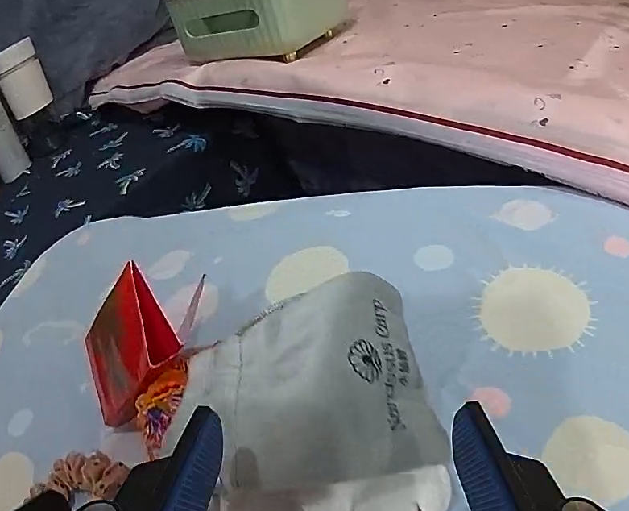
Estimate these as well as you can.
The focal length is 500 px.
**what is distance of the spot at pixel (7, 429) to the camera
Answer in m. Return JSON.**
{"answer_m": 0.285}

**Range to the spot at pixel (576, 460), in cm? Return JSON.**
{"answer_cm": 18.0}

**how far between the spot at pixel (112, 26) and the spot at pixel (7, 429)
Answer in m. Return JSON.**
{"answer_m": 0.739}

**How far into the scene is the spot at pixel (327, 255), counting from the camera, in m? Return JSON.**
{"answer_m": 0.322}

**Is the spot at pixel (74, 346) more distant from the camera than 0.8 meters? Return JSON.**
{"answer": false}

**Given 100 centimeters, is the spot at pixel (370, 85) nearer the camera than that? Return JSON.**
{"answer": true}

